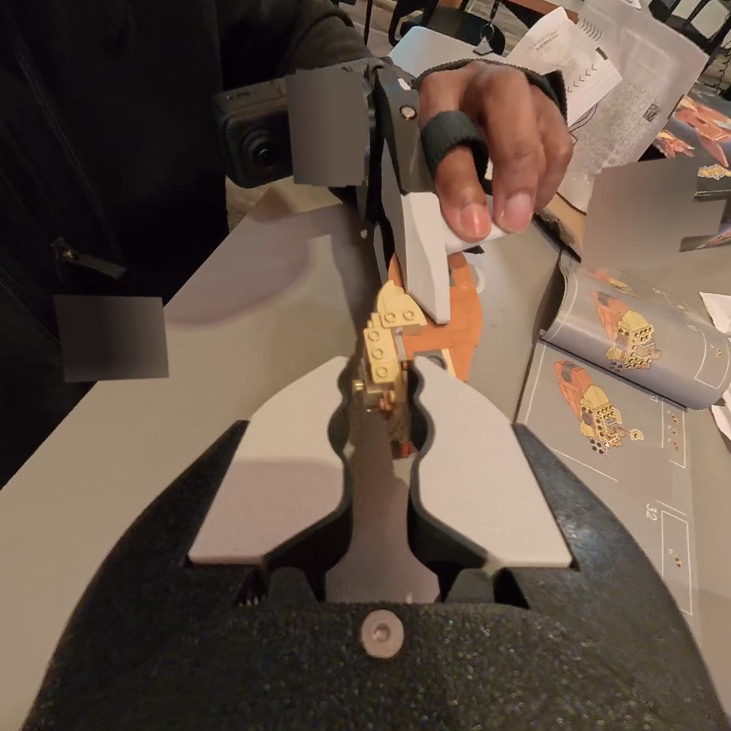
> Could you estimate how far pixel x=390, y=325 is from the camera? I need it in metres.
0.146 m
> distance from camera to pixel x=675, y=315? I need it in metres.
0.278 m
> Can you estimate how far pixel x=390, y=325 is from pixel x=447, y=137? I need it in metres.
0.087 m
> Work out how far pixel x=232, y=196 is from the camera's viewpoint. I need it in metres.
0.344 m
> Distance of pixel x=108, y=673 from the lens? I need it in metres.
0.047 m
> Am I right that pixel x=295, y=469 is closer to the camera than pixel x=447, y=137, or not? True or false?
true
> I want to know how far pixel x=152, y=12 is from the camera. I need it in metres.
0.214 m
